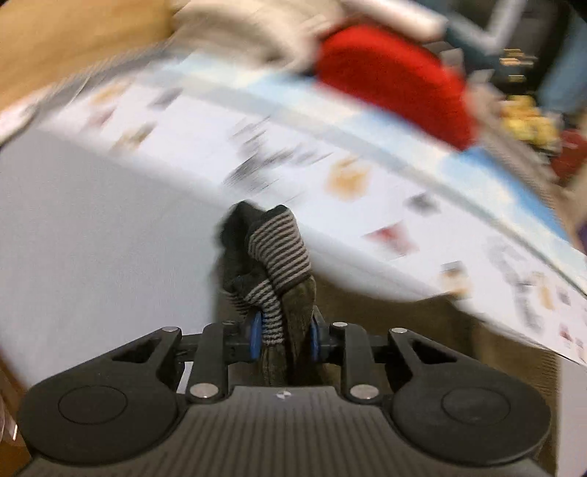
How far would I have to move to get from point (425, 81) to point (284, 116) in a straight line, in centimeters? Round it. Reply in plain English.
Around 46 centimeters.

Which has more distance from the camera: point (284, 116) or point (156, 241)? Reply in plain English.
Point (284, 116), I'd say.

If I'm looking through this camera, how far away is point (196, 136), in centimeters? Round it. Reply in plain English.
The camera is 46 centimeters from point (196, 136).

